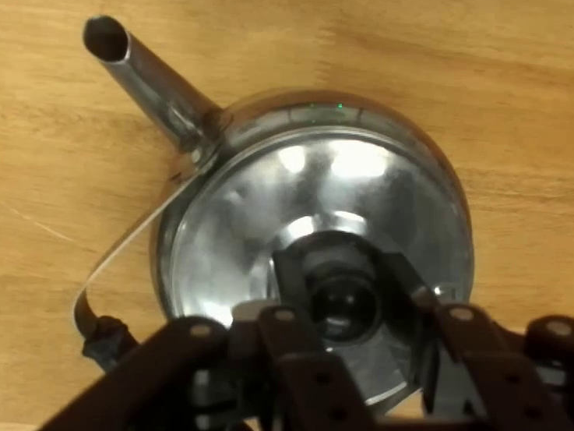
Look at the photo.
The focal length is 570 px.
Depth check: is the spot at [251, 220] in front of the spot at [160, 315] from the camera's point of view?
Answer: Yes.
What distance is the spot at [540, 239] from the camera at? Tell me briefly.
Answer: Roughly 0.265 meters.
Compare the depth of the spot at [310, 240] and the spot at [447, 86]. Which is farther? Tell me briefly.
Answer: The more distant is the spot at [447, 86].
